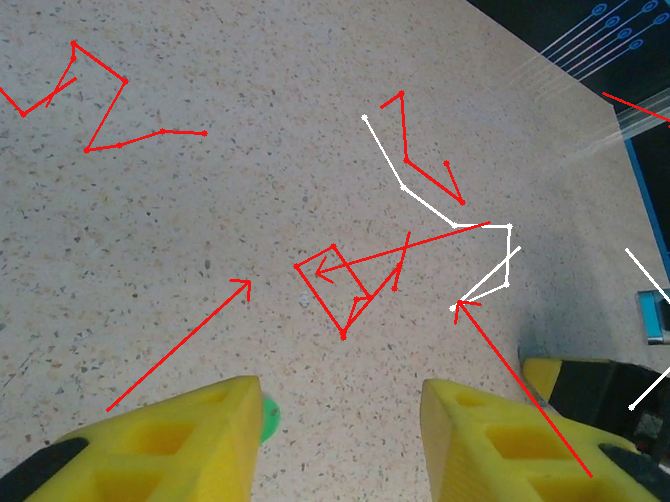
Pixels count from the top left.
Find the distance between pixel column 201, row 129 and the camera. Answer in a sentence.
Along the camera's viewing axis, pixel column 201, row 129 is 25.4 cm out.

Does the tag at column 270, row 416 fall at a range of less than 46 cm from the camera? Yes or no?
Yes.

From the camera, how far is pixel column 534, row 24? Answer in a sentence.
Along the camera's viewing axis, pixel column 534, row 24 is 56.4 cm out.

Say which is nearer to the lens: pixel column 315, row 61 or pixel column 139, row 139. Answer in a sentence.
The nearer to the camera, of pixel column 315, row 61 and pixel column 139, row 139, is pixel column 139, row 139.

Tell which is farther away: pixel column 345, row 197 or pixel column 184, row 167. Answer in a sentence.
Comparing how far pixel column 345, row 197 and pixel column 184, row 167 are from the camera, the farther is pixel column 345, row 197.

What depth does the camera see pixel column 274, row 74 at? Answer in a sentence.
The z-distance from the camera to pixel column 274, row 74 is 30.2 cm.

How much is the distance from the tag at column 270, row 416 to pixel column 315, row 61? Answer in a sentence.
In the real scene, the tag at column 270, row 416 and pixel column 315, row 61 are separated by 27.0 cm, point to point.

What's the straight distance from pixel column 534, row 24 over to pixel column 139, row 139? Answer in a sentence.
Measured point to point, pixel column 534, row 24 and pixel column 139, row 139 are 57.2 cm apart.

